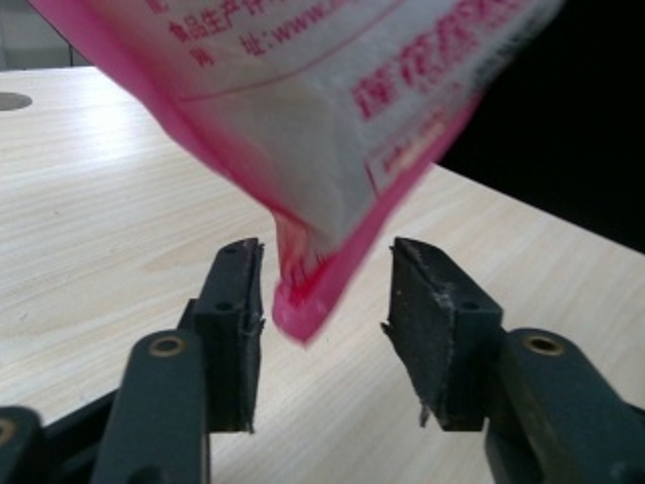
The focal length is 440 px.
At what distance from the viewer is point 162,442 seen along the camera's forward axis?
0.05m

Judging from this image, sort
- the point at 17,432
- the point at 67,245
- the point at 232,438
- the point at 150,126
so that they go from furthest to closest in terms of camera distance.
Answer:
1. the point at 150,126
2. the point at 67,245
3. the point at 232,438
4. the point at 17,432

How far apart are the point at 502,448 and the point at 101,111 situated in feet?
1.23

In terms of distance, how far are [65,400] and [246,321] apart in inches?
4.12

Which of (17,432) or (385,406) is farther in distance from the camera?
(385,406)

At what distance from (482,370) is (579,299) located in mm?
194

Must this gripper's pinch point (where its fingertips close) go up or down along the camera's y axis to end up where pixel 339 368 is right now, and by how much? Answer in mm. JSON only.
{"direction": "down", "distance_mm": 42}

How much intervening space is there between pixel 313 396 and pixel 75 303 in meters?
0.11

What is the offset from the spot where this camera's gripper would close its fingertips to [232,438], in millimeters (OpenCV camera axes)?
(-31, 57, 28)

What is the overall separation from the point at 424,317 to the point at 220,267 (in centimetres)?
4.2

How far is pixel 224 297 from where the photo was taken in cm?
7.8

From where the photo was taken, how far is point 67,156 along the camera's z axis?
0.912 feet

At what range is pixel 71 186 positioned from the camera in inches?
9.79

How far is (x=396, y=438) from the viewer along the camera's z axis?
0.503ft

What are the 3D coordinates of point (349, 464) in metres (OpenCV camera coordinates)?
(0.009, 0.072, 0.142)

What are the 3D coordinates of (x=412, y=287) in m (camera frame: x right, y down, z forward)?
(0.019, 0.010, 0.095)

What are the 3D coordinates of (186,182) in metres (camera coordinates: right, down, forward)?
(-0.087, -0.038, 0.275)

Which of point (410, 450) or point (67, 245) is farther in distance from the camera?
point (67, 245)

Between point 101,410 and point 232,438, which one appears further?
point 232,438

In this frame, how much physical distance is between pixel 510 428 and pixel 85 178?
265mm

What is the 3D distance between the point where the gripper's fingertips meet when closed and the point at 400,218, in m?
0.18

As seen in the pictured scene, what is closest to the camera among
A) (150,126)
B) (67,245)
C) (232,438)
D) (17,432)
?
(17,432)

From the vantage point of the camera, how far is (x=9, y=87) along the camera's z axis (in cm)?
35.9

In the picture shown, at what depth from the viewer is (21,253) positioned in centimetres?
19.4

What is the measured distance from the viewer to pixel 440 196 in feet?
1.04

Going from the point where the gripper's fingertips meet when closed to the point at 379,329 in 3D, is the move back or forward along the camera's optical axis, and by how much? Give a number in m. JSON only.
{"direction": "forward", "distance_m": 0.082}

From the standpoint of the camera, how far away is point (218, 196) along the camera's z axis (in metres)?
0.27
